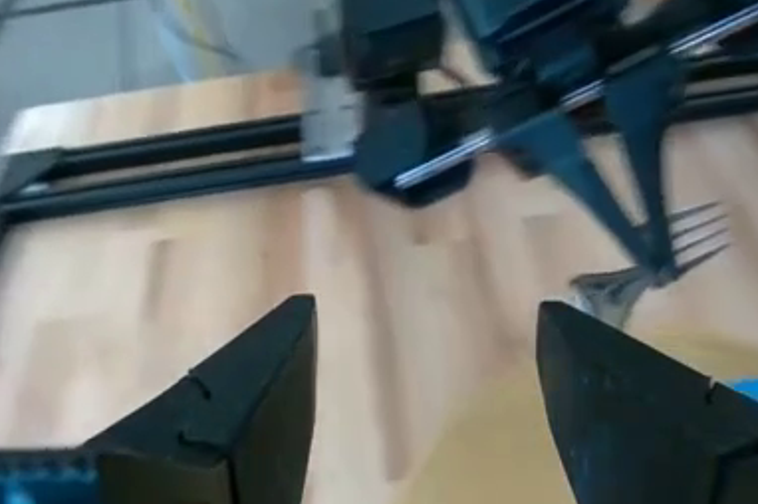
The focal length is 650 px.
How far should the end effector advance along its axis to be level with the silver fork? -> Projected onto the approach axis, the distance from the fingertips to the silver fork comes to 145 mm.
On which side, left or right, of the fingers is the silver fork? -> For alignment with the silver fork, the direction of travel is right.
